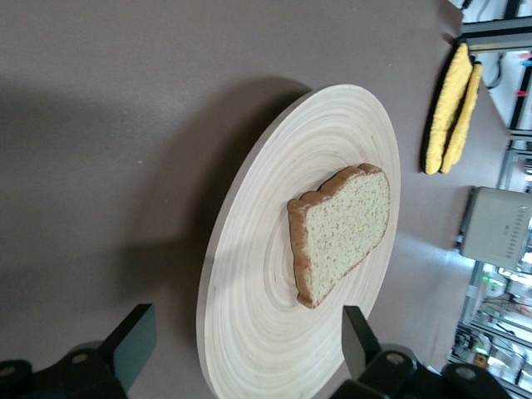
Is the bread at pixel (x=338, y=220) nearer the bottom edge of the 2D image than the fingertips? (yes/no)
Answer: no
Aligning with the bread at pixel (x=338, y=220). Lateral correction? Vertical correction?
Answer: right 7.9 centimeters and up 3.1 centimeters
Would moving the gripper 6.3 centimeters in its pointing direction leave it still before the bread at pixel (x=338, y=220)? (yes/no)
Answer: yes
